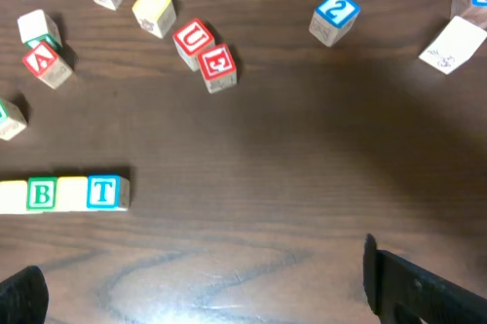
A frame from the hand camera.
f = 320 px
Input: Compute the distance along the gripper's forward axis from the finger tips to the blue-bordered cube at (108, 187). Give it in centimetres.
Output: 18.1 cm
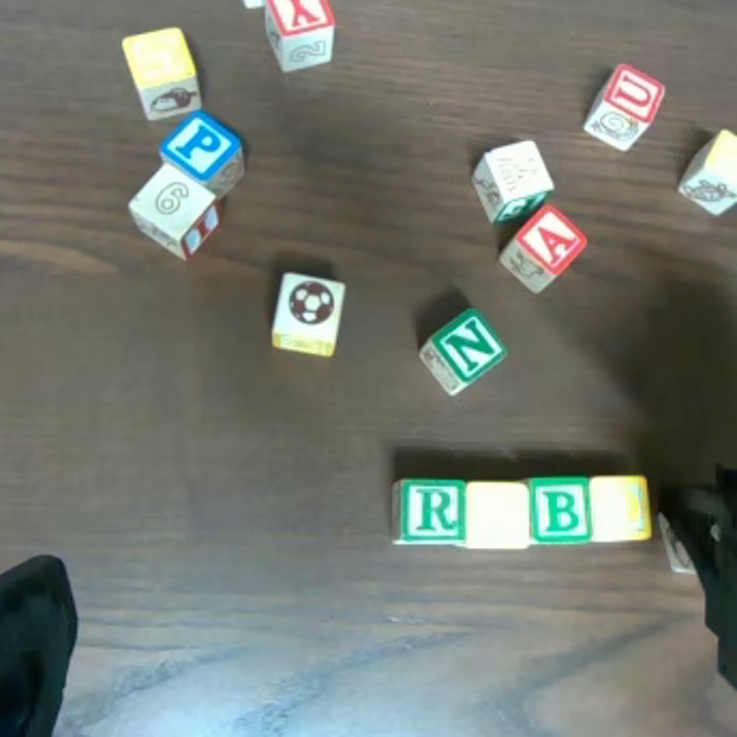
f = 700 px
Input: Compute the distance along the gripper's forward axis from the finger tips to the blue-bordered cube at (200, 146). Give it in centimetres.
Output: 27.8 cm
